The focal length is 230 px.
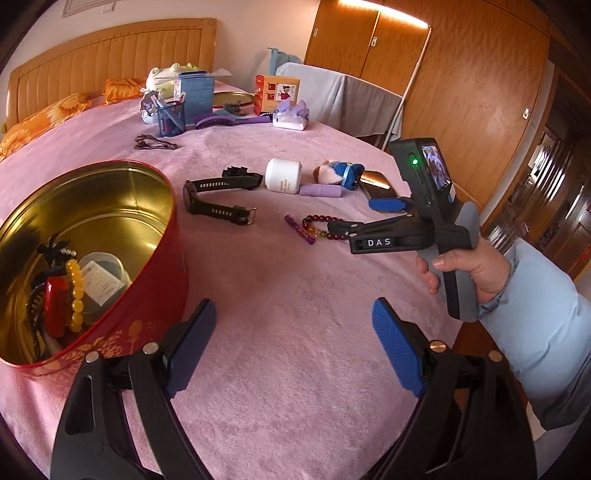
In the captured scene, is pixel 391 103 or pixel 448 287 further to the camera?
pixel 391 103

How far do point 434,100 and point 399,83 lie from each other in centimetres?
33.1

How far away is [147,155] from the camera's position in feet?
1.314

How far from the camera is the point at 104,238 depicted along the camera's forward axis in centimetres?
22.4

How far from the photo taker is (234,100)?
0.834 meters

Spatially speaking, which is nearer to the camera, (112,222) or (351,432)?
(351,432)

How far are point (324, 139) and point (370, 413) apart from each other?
25.56 inches

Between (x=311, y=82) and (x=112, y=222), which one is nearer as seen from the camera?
(x=112, y=222)

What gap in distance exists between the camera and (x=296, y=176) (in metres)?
0.361

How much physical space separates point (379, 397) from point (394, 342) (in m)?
0.114

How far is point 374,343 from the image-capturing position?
191 mm

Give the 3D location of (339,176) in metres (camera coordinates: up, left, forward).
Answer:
(0.127, -0.088, 0.417)

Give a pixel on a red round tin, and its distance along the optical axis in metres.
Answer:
(159,281), 0.137 metres

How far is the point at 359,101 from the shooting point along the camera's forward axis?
1.105 m

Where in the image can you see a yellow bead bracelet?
[76,292]

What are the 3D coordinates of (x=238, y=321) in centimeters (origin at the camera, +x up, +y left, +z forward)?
(-7.1, 4.9, 19.0)

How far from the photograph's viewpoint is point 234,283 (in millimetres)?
224

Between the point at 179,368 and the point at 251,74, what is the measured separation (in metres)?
2.298

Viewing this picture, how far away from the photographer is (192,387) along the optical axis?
0.438 feet
